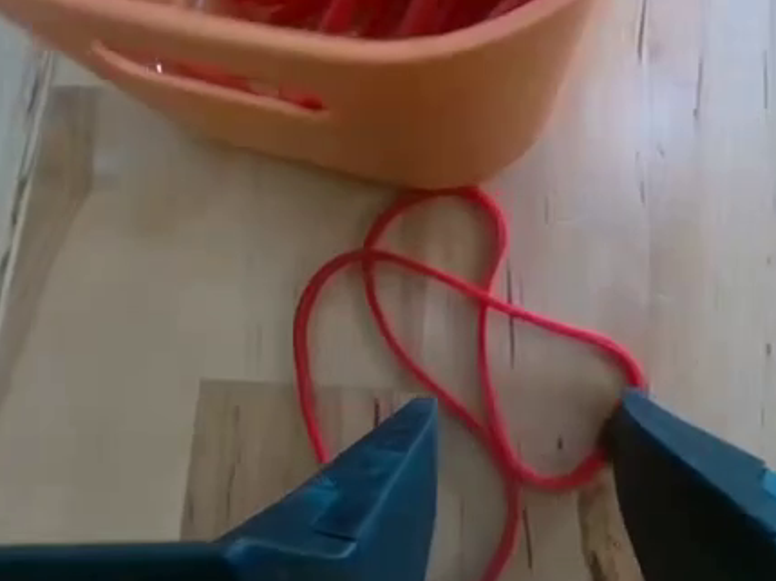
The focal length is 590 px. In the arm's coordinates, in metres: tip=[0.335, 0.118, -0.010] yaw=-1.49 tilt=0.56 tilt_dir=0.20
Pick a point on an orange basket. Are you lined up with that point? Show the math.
Orange basket: pixel (407, 111)
Spot straight below the gripper: (534, 419)
Gap right in the picture: about -0.017 m
Gap up in the picture: about 0.039 m
Picture right, in the arm's axes = (cos(yaw), sin(yaw)) = (cos(-1.49), sin(-1.49)) = (0.081, -0.997)
Picture up, in the arm's axes = (-sin(yaw), cos(yaw)) = (0.997, 0.081)
Move = gap right * picture right + gap up * picture up = -0.017 * (0.081, -0.997) + 0.039 * (0.997, 0.081) = (0.038, 0.020) m
Goal = tip + move = (0.335, 0.118) + (0.038, 0.020) = (0.373, 0.138) m
Distance to move = sqrt(0.038^2 + 0.020^2) = 0.043 m
Lined up (within 0.02 m)? 0.043 >= 0.02, so no
